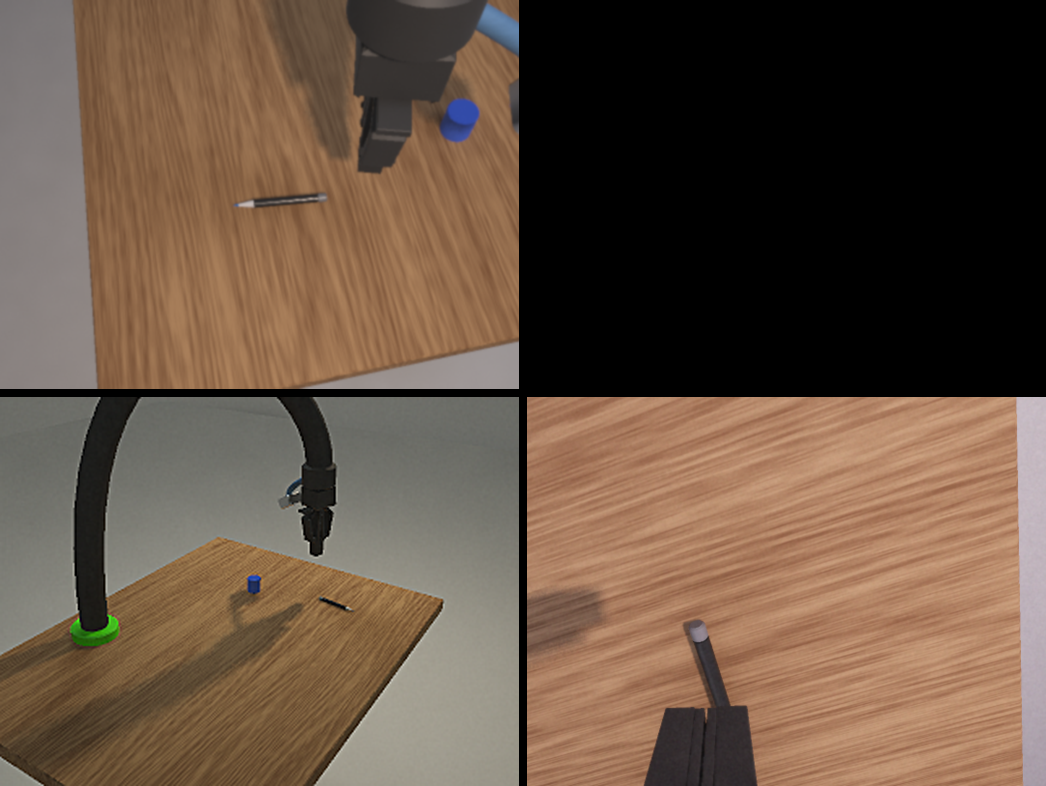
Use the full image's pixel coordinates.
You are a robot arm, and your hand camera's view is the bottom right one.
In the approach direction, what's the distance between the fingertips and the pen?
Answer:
roughly 3.5 in
